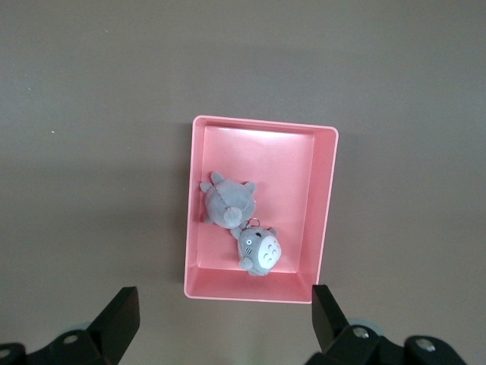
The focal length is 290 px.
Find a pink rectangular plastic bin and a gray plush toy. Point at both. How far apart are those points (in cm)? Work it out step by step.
Pink rectangular plastic bin: at (287, 159), depth ≈ 58.8 cm
Gray plush toy: at (230, 201), depth ≈ 52.5 cm
Difference across the image ≈ 13.6 cm
Depth difference = 58.8 - 52.5 = 6.3 cm
Straight-line distance = sqrt(difference across the image^2 + depth difference^2) = sqrt(13.6^2 + 6.3^2) = 15.0 cm
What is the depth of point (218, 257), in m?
0.618
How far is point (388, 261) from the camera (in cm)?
63.9
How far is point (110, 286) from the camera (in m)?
0.619
